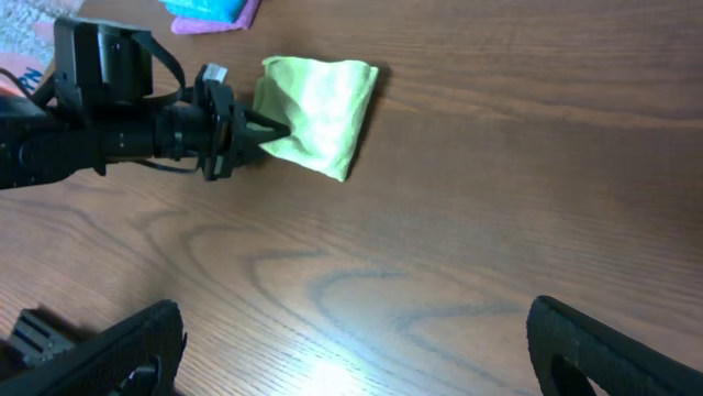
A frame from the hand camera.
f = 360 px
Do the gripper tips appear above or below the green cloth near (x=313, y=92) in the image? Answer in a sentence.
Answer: In the image, the gripper tips are below the green cloth near (x=313, y=92).
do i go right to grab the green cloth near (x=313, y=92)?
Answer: Nope
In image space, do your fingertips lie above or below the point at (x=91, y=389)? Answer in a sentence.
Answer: The fingertips appear above the point at (x=91, y=389) in the picture.
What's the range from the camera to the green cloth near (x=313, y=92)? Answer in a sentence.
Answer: The camera is 41.9 centimeters from the green cloth near (x=313, y=92).
